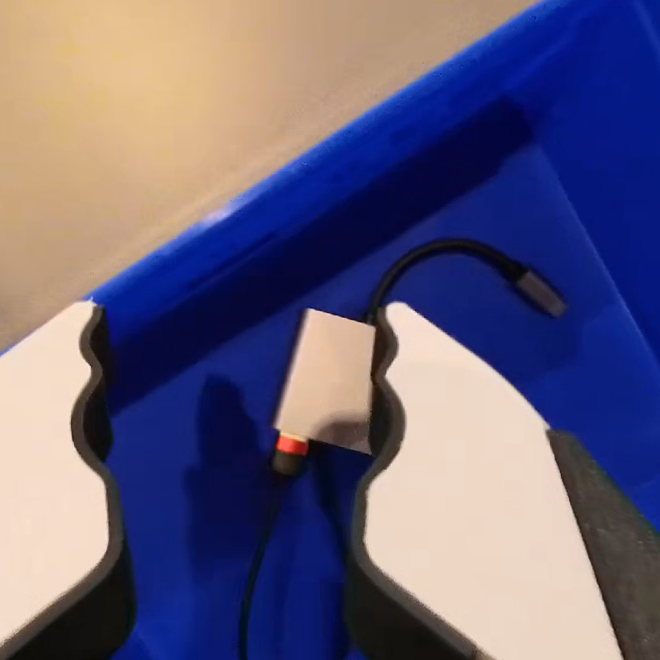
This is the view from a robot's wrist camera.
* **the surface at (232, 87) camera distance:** 0.253 meters
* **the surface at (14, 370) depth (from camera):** 0.097 meters
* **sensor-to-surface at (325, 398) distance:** 0.254 meters
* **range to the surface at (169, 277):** 0.182 meters
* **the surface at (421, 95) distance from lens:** 0.162 meters
